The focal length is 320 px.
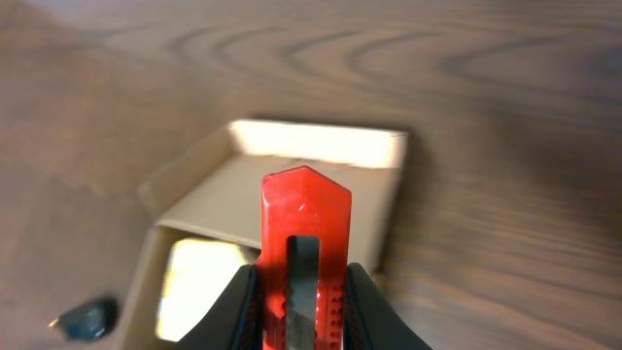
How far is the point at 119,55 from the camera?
526mm

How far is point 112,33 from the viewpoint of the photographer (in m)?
0.55

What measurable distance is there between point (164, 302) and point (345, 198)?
247mm

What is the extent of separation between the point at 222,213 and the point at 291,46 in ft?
0.82

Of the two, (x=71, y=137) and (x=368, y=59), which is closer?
(x=368, y=59)

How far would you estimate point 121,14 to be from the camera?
556 mm

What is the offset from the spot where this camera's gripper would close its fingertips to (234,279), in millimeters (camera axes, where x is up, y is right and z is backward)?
(10, -17, 19)

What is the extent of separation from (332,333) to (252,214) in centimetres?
21.7

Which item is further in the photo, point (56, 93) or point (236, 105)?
point (56, 93)

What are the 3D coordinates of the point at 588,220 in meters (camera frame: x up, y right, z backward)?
(-0.039, 0.235, -0.262)

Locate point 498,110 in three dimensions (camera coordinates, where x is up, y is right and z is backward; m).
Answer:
(0.063, 0.188, -0.309)

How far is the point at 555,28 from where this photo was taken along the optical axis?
313 millimetres

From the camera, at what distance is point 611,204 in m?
0.26

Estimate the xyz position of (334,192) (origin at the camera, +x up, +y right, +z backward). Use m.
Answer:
(-0.004, 0.006, -0.077)

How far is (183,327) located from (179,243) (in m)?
0.07

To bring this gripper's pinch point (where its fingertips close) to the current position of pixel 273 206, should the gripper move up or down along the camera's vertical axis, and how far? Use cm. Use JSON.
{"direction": "up", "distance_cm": 2.7}

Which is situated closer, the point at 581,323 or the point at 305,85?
the point at 581,323

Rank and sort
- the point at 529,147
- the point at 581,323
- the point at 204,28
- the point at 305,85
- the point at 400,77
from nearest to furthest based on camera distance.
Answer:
the point at 581,323 → the point at 529,147 → the point at 400,77 → the point at 305,85 → the point at 204,28

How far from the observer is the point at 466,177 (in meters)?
0.30

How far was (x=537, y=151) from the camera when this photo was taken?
0.29 m

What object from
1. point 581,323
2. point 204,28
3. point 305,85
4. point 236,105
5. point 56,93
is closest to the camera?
point 581,323

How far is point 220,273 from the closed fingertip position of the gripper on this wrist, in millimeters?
180

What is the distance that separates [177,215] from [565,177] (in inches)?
13.68

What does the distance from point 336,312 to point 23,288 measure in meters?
0.58

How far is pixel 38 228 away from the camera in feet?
1.55

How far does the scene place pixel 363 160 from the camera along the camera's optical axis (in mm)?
322

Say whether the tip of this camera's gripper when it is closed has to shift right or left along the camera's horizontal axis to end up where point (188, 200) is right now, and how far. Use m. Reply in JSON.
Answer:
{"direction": "left", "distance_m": 0.115}
